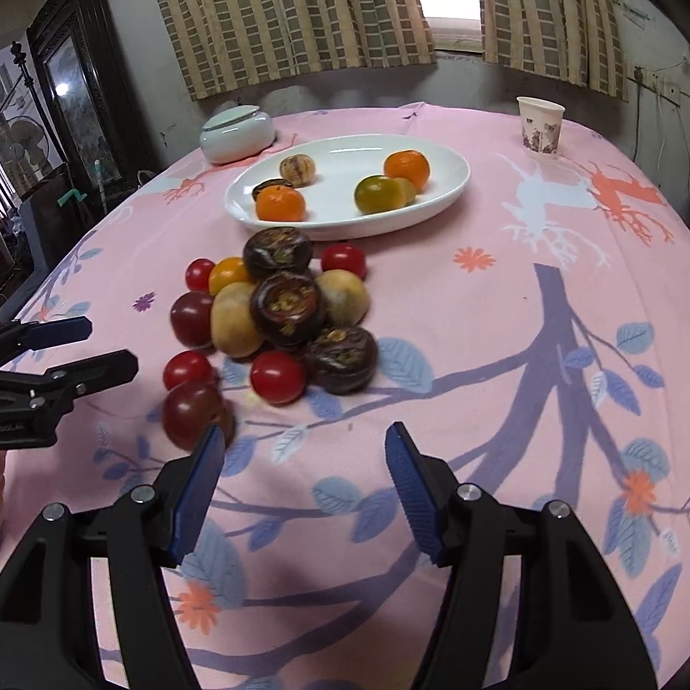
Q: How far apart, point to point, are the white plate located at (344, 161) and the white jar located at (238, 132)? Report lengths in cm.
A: ~22.4 cm
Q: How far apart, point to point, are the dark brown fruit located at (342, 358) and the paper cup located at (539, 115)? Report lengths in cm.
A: ~43.1 cm
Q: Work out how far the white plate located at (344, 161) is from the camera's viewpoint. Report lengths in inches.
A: Roughly 14.3 in.
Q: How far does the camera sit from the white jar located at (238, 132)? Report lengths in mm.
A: It's 455 mm away.
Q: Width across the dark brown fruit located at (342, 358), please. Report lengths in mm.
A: The dark brown fruit located at (342, 358): about 38 mm.
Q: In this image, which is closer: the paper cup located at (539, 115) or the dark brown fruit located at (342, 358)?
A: Looks like the dark brown fruit.
